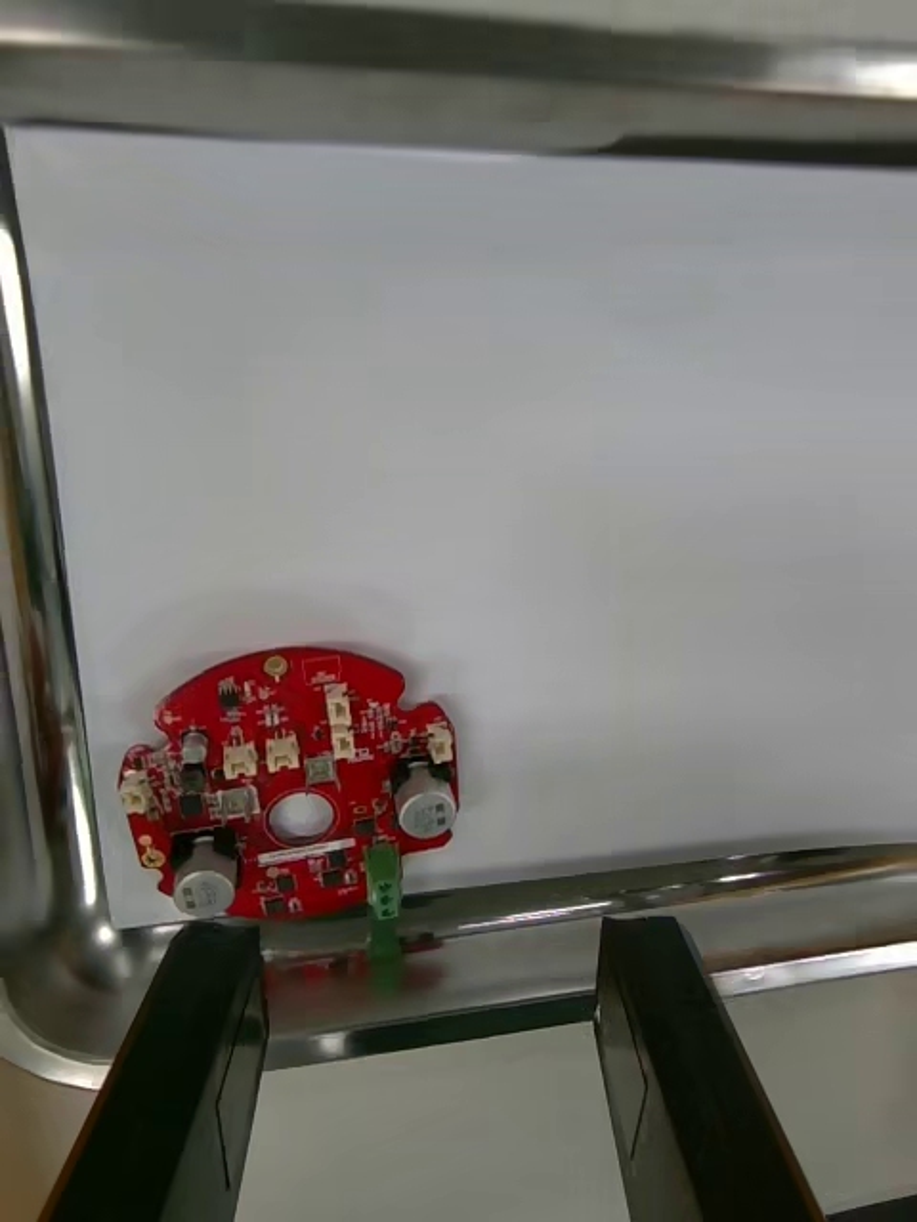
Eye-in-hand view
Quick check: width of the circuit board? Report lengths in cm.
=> 9
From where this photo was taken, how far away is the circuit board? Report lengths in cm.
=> 21
